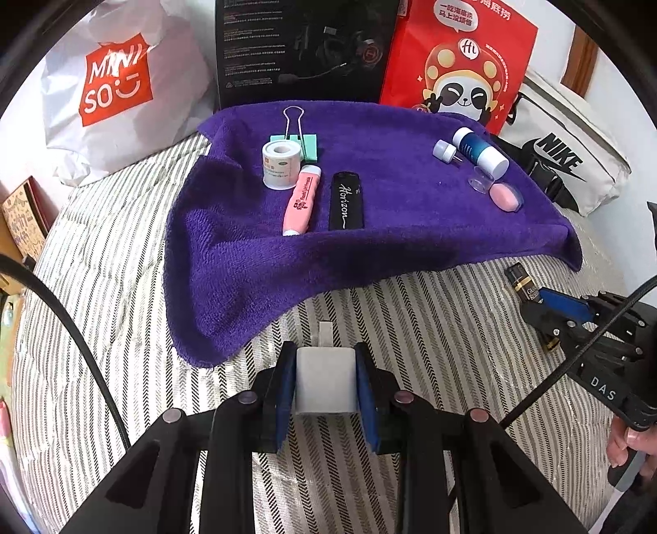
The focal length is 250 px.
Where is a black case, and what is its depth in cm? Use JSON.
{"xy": [345, 200], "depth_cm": 16.2}
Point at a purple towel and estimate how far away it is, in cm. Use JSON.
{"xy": [390, 243], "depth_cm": 12.5}
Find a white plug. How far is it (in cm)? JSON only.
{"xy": [326, 378], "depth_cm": 9.9}
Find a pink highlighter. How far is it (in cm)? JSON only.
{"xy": [302, 200], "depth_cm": 15.7}
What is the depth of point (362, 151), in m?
0.224
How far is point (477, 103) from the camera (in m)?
0.248
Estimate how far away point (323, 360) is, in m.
0.101
